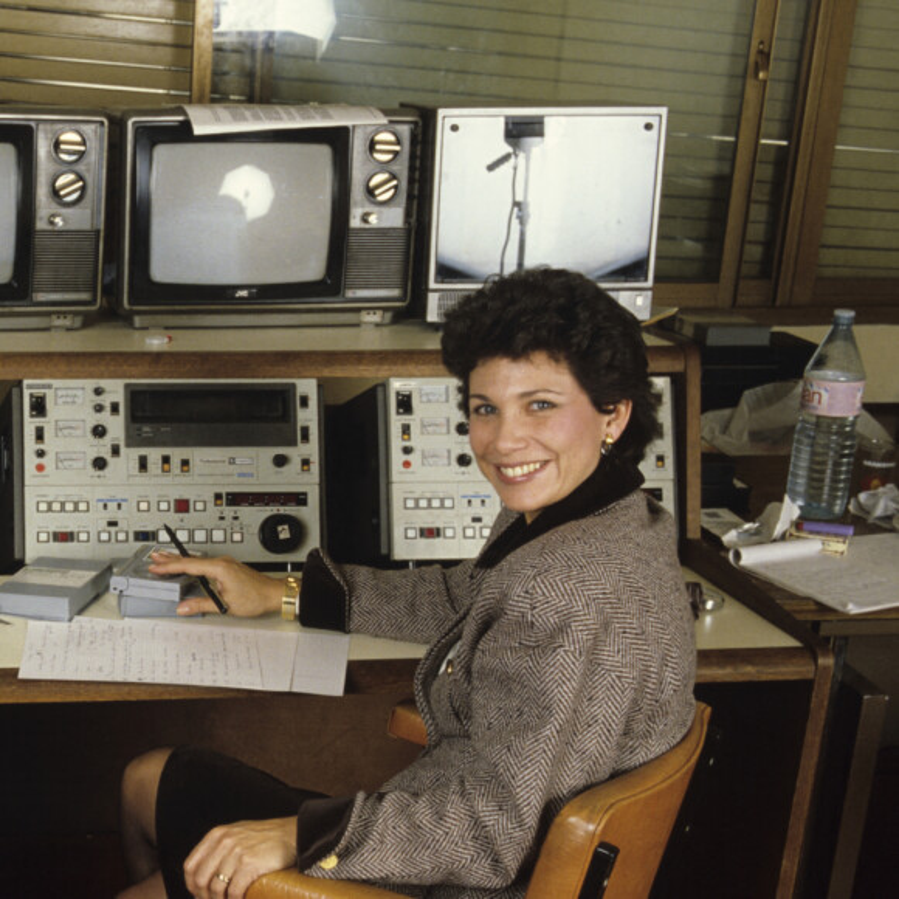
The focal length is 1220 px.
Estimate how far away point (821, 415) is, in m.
2.182
